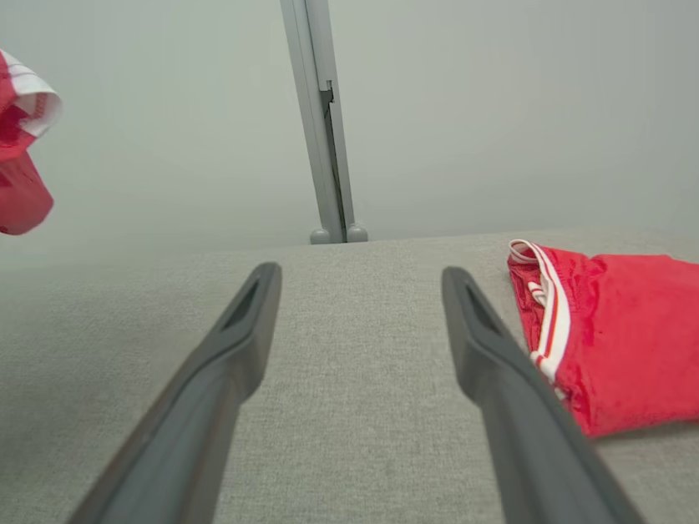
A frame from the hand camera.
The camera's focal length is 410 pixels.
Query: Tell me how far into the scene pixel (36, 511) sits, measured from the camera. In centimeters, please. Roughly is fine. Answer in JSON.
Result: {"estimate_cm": 23}
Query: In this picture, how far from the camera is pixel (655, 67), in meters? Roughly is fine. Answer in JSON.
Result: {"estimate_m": 0.55}
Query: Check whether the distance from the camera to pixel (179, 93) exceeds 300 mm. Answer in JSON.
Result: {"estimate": true}
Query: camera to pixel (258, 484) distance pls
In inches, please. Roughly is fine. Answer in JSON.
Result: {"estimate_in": 9}
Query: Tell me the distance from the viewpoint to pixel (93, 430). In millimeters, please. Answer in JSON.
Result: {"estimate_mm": 268}
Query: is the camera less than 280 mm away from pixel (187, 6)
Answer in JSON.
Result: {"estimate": false}
